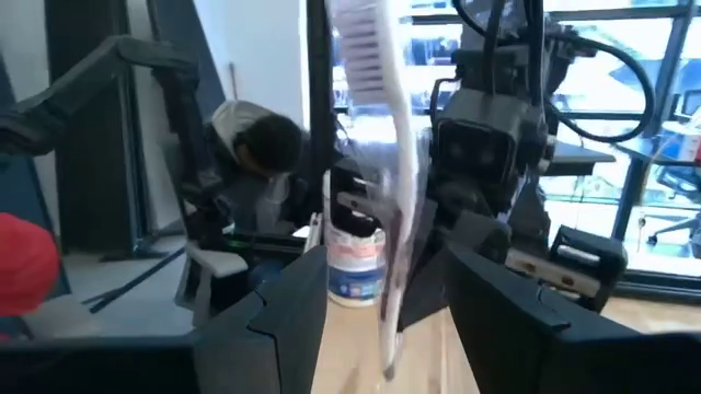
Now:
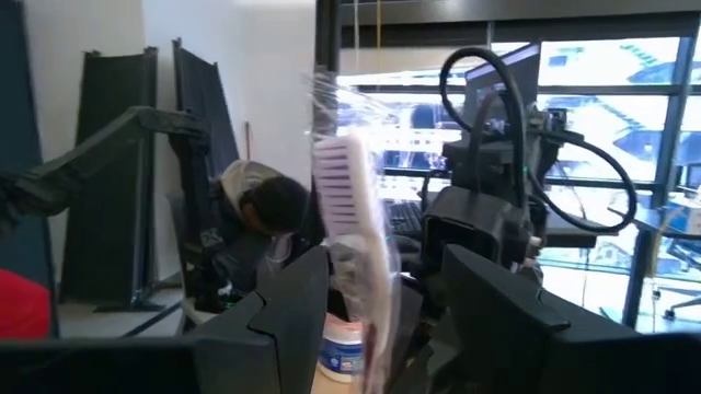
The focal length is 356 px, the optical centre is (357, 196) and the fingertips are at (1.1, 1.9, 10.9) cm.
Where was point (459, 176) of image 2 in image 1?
[472, 81]
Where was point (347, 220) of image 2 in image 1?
[375, 87]
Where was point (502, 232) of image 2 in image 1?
[519, 131]
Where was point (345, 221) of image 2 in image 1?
[372, 88]
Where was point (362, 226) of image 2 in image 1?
[390, 95]
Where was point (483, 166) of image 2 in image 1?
[498, 68]
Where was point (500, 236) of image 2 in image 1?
[516, 135]
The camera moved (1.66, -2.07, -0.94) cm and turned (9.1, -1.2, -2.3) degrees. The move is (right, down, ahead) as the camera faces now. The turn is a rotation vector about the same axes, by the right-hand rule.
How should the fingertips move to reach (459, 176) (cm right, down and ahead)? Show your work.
In image 1: (472, 81)
Lens distortion: small
Without the rotation = (472, 81) rotated by (-9.1, 1.2, 2.3) degrees = (479, 145)
Shift in y = 145 - 176 = -31 px
Pixels from centre = 145 - 196 = -51 px
Depth = (focal length * move down - pixels from centre * move ahead) / shift = (356 * (-2.07) - (-51) * (-0.94)) / (-31) = (-736.92 - 47.94) / (-31) = -784.86 / (-31) = 25.3 cm
Right of the camera = (x - centre x) * depth / focal length = (459 - 357) * 25.3 / 356 = 7.2 cm
Down from the camera = (y - centre y) * depth / focal length = (176 - 196) * 25.3 / 356 = -1.4 cm
From the fingertips = (right, down, depth) - fingertips = (7.2, -1.4, 25.3) - (1.1, 1.9, 10.9) = (6.1, -3.3, 14.4) cm
Would closing now pinch that exact spot? no
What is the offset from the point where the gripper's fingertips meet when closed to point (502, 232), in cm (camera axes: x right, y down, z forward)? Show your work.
In image 1: (519, 131)
Lens distortion: small
Without the rotation = (519, 131) rotated by (-9.1, 1.2, 2.3) degrees = (527, 195)
Shift in y = 195 - 232 = -37 px
Pixels from centre = 195 - 196 = -1 px
Depth = (focal length * move down - pixels from centre * move ahead) / shift = (356 * (-2.07) - (-1) * (-0.94)) / (-37) = (-736.92 - 0.94) / (-37) = -737.86 / (-37) = 19.9 cm
Right of the camera = (x - centre x) * depth / focal length = (502 - 357) * 19.9 / 356 = 8.1 cm
Down from the camera = (y - centre y) * depth / focal length = (232 - 196) * 19.9 / 356 = 2.0 cm
From the fingertips = (right, down, depth) - fingertips = (8.1, 2.0, 19.9) - (1.1, 1.9, 10.9) = (7.0, 0.1, 9.0) cm
Would closing now pinch that exact spot? no
